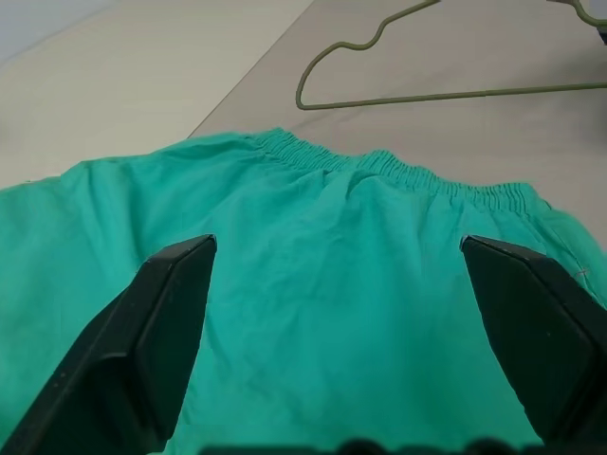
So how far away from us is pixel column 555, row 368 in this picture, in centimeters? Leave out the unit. 6.7
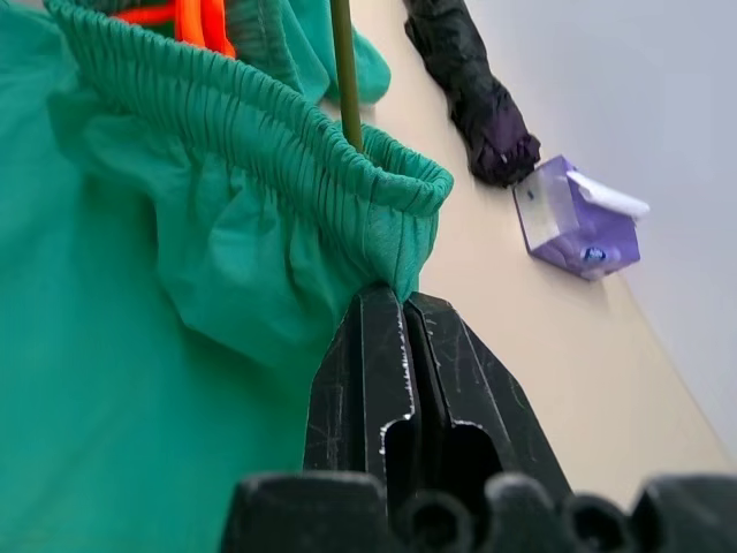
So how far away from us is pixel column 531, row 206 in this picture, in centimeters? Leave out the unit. 47.4
